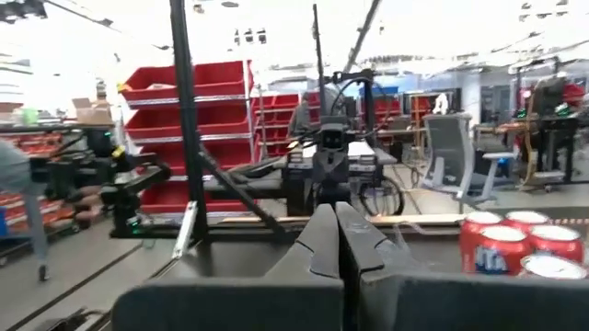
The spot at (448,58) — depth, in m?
Along the camera's viewing axis, the spot at (448,58) is 4.793 meters out.
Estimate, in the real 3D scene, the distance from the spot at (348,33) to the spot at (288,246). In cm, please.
The spot at (348,33) and the spot at (288,246) are 434.4 centimeters apart.
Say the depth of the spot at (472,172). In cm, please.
The spot at (472,172) has a depth from the camera of 248.9 centimeters.
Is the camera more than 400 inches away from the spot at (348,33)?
no
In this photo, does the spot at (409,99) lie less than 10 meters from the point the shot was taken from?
yes
